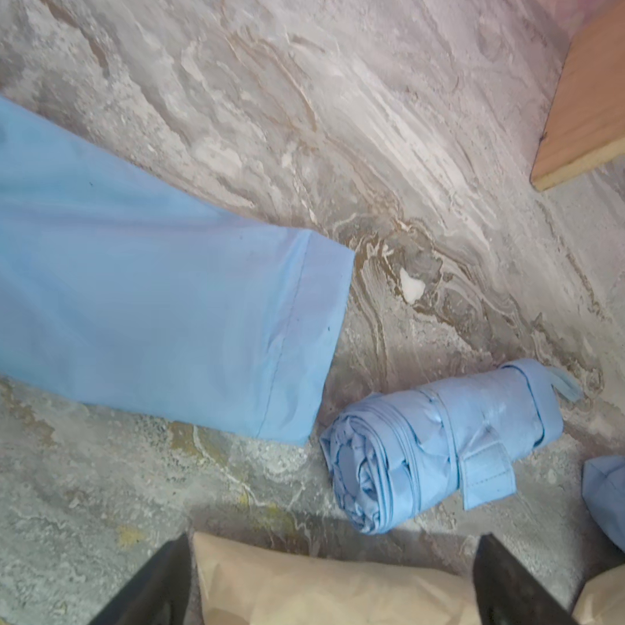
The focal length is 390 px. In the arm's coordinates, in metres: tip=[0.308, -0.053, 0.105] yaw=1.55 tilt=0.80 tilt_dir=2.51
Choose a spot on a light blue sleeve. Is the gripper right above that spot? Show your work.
Light blue sleeve: at (134, 299)
Where the gripper would land: (226, 486)
Error right in the image ≈ -0.044 m
Error up in the image ≈ 0.072 m
Image right, in the arm's axes = (cos(yaw), sin(yaw)) = (cos(1.55), sin(1.55)) = (0.021, 1.000)
Image up, in the arm's axes = (-sin(yaw), cos(yaw)) = (-1.000, 0.021)
Move = error right · image right + error up · image up = -0.044 · (0.021, 1.000) + 0.072 · (-1.000, 0.021) = (-0.073, -0.042) m
Goal = tip + move = (0.308, -0.053) + (-0.073, -0.042) = (0.235, -0.095) m
Length of the move = √((-0.073)² + (-0.042)²) = 0.084 m
Lined up (within 0.02 m)? 0.084 ≥ 0.02, so no
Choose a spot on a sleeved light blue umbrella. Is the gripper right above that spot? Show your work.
Sleeved light blue umbrella: at (419, 444)
Where the gripper would land: (226, 486)
Error right in the image ≈ 0.072 m
Error up in the image ≈ 0.017 m
Image right, in the arm's axes = (cos(yaw), sin(yaw)) = (cos(1.55), sin(1.55)) = (0.021, 1.000)
Image up, in the arm's axes = (-sin(yaw), cos(yaw)) = (-1.000, 0.021)
Move = error right · image right + error up · image up = 0.072 · (0.021, 1.000) + 0.017 · (-1.000, 0.021) = (-0.015, 0.072) m
Goal = tip + move = (0.308, -0.053) + (-0.015, 0.072) = (0.293, 0.019) m
Length of the move = √((-0.015)² + 0.072²) = 0.074 m
Lined up (within 0.02 m)? 0.074 ≥ 0.02, so no
